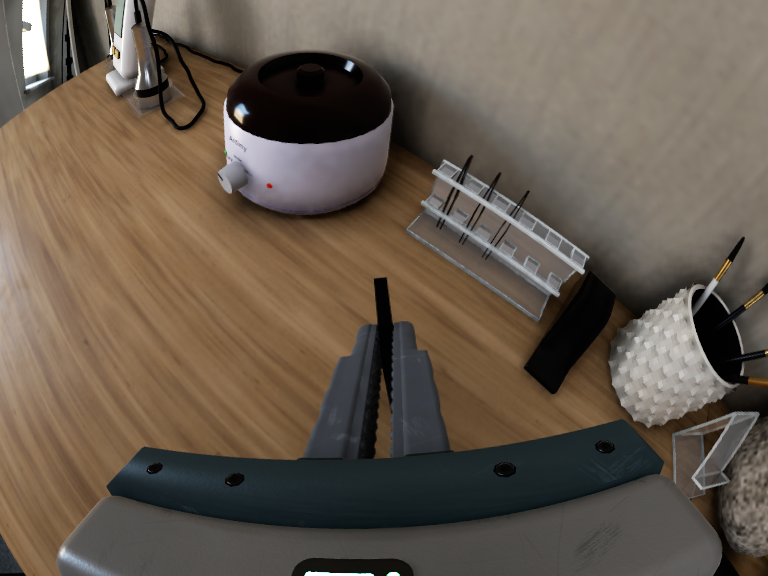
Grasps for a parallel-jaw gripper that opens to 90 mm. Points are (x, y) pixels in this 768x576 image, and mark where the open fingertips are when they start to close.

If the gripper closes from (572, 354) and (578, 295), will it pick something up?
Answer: No

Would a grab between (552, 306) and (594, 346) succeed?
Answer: Yes

